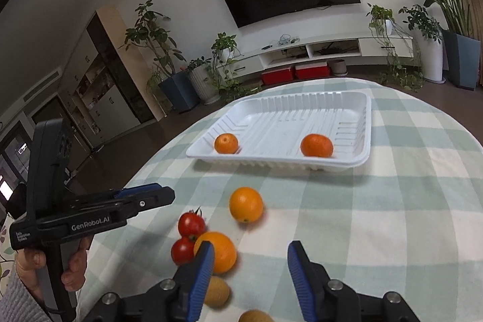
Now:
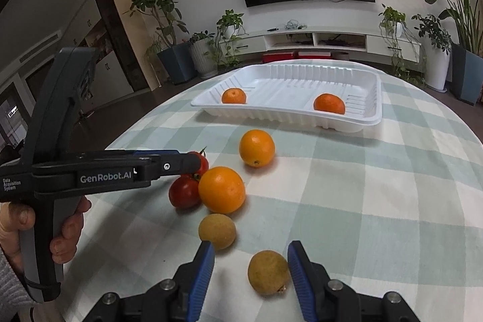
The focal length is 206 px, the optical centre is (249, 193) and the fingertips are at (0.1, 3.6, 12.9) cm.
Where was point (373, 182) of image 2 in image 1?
[359, 229]
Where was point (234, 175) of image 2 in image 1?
[224, 238]
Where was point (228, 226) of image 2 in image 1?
[221, 288]
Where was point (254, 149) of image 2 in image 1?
[242, 208]
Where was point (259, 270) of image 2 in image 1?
out of view
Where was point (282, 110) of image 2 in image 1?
[270, 159]
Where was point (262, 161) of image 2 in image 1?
[251, 219]
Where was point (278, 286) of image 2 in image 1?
out of view
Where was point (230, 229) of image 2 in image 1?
[223, 290]
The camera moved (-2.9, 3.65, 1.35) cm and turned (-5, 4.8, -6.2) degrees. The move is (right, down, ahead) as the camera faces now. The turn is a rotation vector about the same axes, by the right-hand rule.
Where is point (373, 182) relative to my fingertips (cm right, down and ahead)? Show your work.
Match in image 1: (359, 229)
Lens distortion: too large to triangulate
Depth by eye ≈ 15.9 cm
Right of the camera ≈ 11.0 cm
Down from the camera ≈ -1.0 cm
From the fingertips = (right, down, depth) - fingertips = (11.0, -1.0, 15.9) - (0.1, 3.6, 12.9) = (10.9, -4.6, 3.0) cm
Would the fingertips close on that exact spot? no
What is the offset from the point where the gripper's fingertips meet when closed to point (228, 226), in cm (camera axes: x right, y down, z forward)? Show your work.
Match in image 1: (221, 288)
Lens distortion: too large to triangulate
Depth by eye ≈ 14.2 cm
Right of the camera = (x - centre x) · depth / focal length = (228 - 249) · 14.2 / 206 = -1.4 cm
Down from the camera = (y - centre y) · depth / focal length = (226 - 193) · 14.2 / 206 = 2.3 cm
From the fingertips = (right, down, depth) - fingertips = (-1.4, 2.3, 14.2) - (0.1, 3.6, 12.9) = (-1.5, -1.3, 1.3) cm
Would the fingertips close on that exact spot? no
